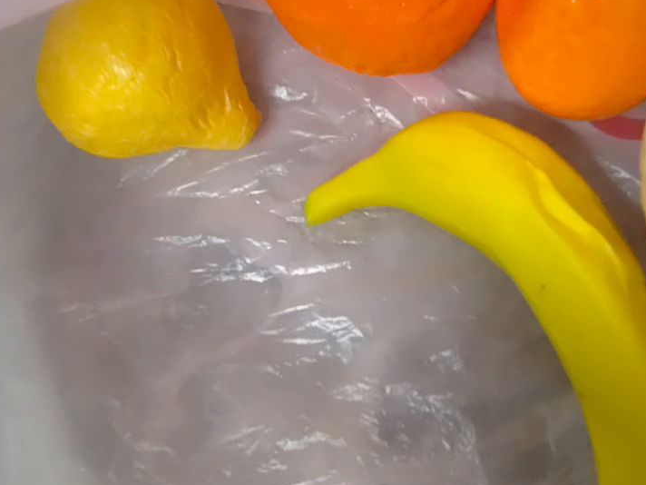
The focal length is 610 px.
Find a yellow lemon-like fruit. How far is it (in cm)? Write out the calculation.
Pixel: (141, 86)
Opposite edges: (43, 105), (232, 40)
Size in the image = √((232 - 43)² + (105 - 40)²) = 200 px
Real size ≈ 5.4 cm
Depth = focal length × real size / size in the image = 610 × 5.4 / 200 = 16.5 cm
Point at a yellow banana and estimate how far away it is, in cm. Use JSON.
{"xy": [462, 170], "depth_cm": 15.1}
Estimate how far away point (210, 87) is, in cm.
17.3
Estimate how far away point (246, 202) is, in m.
0.196
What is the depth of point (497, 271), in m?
0.179
